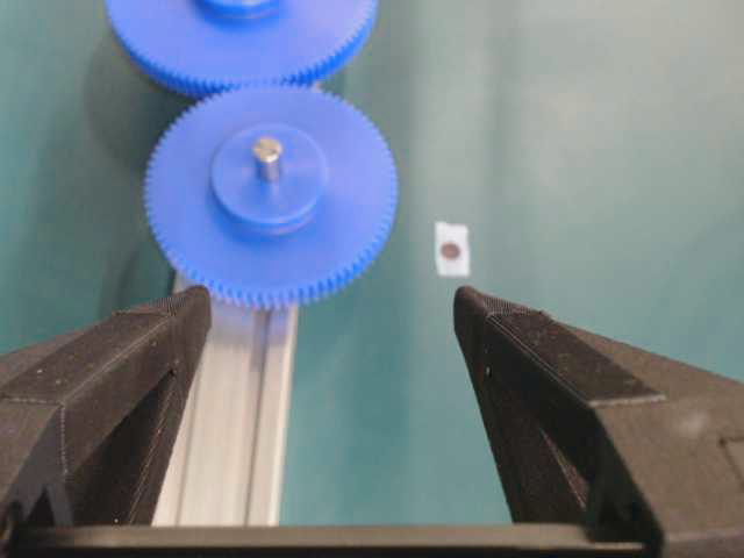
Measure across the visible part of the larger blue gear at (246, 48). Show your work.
Physical size: about 13.0 cm
Endpoints: (126, 48), (359, 48)
Apparent size = 359 - 126 = 233 px
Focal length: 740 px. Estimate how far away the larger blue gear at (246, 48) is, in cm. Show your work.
Distance from the camera = focal length * physical size / apparent size = 740 * 13.0 / 233 = 41.3 cm
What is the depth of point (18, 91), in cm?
45.4
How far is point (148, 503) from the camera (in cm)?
12.9
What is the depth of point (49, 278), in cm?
40.0
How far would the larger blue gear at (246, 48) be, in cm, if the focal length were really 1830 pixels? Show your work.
Distance from the camera = focal length * physical size / apparent size = 1830 * 13.0 / 233 = 102.1 cm
